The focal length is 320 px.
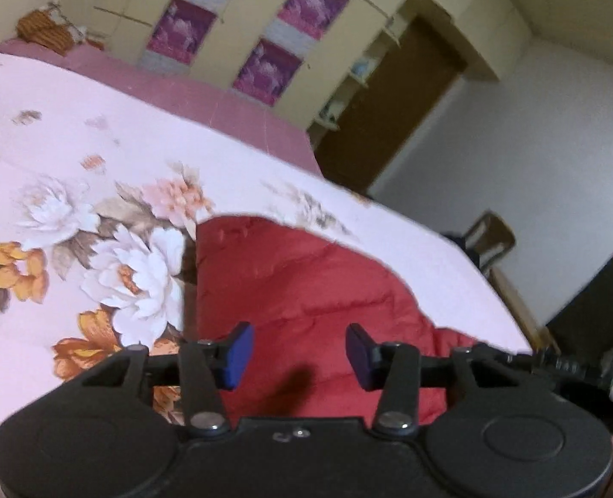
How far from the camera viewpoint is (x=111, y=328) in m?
0.188

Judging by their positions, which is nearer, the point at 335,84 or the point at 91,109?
the point at 91,109

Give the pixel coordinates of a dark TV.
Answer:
(600,306)

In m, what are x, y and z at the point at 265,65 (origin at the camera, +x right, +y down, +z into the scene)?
(-0.305, -1.382, 2.083)

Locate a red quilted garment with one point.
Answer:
(309, 293)

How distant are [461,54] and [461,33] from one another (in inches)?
20.85

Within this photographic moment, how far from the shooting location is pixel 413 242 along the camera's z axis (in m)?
0.710

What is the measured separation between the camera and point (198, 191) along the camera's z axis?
0.368 m

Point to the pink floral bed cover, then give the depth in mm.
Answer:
(74, 144), 269 mm

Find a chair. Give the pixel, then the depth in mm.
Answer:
(489,241), 2230 mm

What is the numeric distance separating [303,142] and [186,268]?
1712 millimetres

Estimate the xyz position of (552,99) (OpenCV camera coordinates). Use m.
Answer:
(2.138, -1.302, 1.894)

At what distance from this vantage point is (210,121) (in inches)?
50.63

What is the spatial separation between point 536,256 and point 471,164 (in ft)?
3.632

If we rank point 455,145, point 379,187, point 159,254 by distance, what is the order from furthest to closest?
point 379,187
point 455,145
point 159,254

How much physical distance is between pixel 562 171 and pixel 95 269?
8.874ft

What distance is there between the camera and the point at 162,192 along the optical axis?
1.083ft

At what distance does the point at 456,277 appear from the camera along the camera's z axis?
2.406 feet

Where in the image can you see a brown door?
(386,105)

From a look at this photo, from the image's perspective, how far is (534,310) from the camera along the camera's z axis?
1758 mm

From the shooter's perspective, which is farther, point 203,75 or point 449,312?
point 203,75

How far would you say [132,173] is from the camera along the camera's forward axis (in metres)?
0.314
